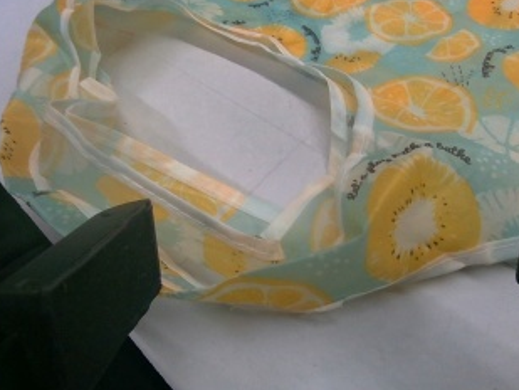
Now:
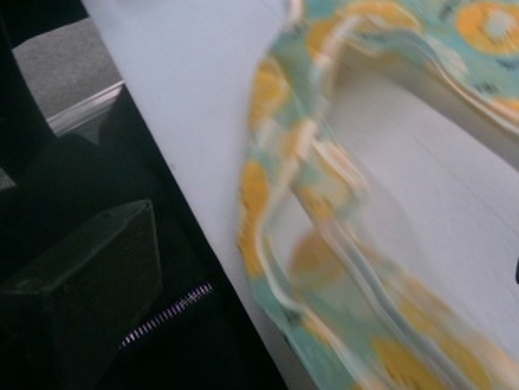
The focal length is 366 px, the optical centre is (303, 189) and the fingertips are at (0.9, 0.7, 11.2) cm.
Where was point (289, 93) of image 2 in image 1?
[54, 48]
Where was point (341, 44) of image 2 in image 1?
[92, 2]
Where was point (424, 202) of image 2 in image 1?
[188, 112]
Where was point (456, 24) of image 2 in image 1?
out of view
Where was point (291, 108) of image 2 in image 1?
[57, 60]
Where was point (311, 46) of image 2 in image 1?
[61, 6]
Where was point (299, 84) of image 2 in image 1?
[59, 39]
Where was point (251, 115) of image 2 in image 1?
[20, 71]
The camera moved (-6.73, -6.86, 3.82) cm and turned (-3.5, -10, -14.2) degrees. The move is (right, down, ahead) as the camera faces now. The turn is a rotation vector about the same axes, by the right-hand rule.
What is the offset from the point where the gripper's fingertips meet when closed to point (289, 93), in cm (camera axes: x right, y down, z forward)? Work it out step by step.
Same point in image 1: (54, 48)
Lens distortion: small
Corrected for the turn = (54, 48) rotated by (3.5, 10, 14.2) degrees = (173, -11)
Disparity in x = 173 - 289 = -116 px
Pixels from centre = 173 - 303 = -130 px
Depth = (focal length * move right - pixels from centre * move ahead) / disparity = (366 * (-6.73) - (-130) * 3.82) / (-116) = (-2463.18 - (-496.6)) / (-116) = -1966.58 / (-116) = 17.0 cm
Right of the camera = (x - centre x) * depth / focal length = (289 - 303) * 17.0 / 366 = -0.7 cm
Down from the camera = (y - centre y) * depth / focal length = (93 - 189) * 17.0 / 366 = -4.5 cm
Offset = (right, down, depth) - fingertips = (-0.7, -4.5, 17.0) - (0.9, 0.7, 11.2) = (-1.6, -5.2, 5.8) cm
Between the fingers? no
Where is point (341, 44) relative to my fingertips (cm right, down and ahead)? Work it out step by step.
Same point in image 1: (92, 2)
Lens distortion: small
Corrected for the turn = (92, 2) rotated by (3.5, 10, 14.2) degrees = (215, -50)
Disparity in x = 215 - 341 = -126 px
Pixels from centre = 215 - 303 = -88 px
Depth = (focal length * move right - pixels from centre * move ahead) / disparity = (366 * (-6.73) - (-88) * 3.82) / (-126) = (-2463.18 - (-336.16)) / (-126) = -2127.02 / (-126) = 16.9 cm
Right of the camera = (x - centre x) * depth / focal length = (341 - 303) * 16.9 / 366 = 1.8 cm
Down from the camera = (y - centre y) * depth / focal length = (44 - 189) * 16.9 / 366 = -6.7 cm
Offset = (right, down, depth) - fingertips = (1.8, -6.7, 16.9) - (0.9, 0.7, 11.2) = (0.9, -7.4, 5.7) cm
Between the fingers? no
